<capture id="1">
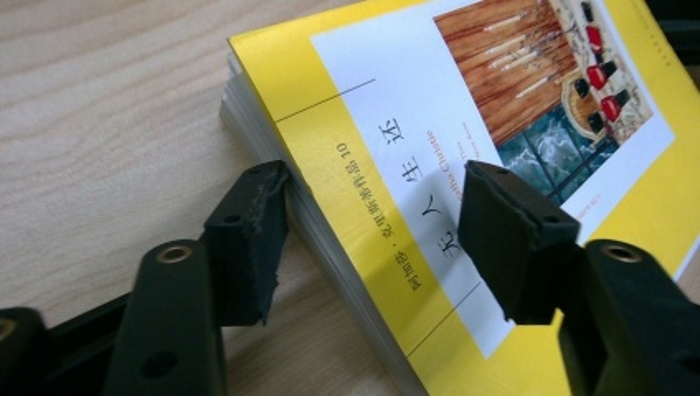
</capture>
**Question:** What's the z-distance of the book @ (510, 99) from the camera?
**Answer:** approx. 5.1 inches

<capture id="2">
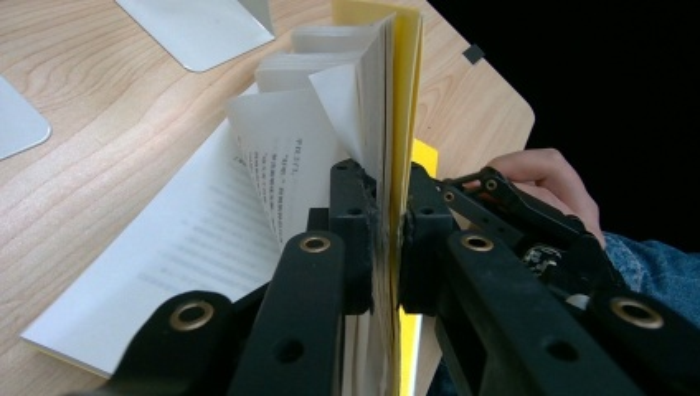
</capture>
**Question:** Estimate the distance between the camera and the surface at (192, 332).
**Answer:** approx. 2.2 inches

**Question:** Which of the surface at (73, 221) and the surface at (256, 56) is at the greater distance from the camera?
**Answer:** the surface at (256, 56)

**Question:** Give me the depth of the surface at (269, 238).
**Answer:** approx. 8.3 inches

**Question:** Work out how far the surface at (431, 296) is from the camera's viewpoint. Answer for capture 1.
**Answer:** approx. 3.9 inches

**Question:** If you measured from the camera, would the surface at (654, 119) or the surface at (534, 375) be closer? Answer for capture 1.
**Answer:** the surface at (534, 375)

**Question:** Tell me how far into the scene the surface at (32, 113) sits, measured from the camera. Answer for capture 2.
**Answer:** approx. 7.0 inches

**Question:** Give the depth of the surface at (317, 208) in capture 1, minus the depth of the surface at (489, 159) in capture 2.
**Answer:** -11.7 inches

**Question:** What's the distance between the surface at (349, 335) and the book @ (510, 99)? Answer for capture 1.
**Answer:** approx. 3.9 inches

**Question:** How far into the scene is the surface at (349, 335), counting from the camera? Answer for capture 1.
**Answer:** approx. 4.3 inches

